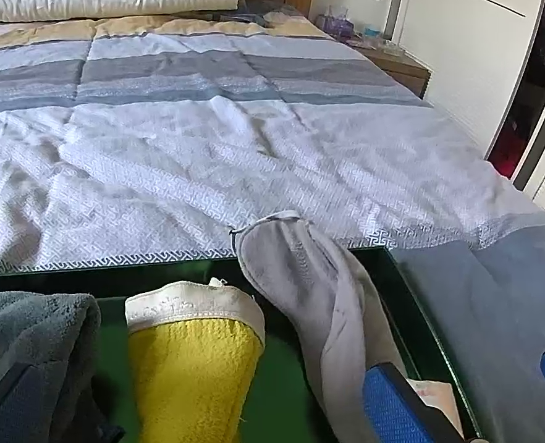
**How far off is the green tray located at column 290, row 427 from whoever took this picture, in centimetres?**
It's roughly 20.7 cm from the lens.

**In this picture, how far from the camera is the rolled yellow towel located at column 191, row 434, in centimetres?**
Roughly 14.7 cm from the viewpoint.

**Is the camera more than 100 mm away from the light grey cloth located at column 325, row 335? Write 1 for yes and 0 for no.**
1

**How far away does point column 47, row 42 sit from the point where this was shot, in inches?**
About 29.4 in.

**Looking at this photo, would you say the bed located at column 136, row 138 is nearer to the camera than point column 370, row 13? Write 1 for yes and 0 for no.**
1

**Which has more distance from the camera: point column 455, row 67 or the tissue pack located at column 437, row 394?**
Point column 455, row 67 lies farther out.

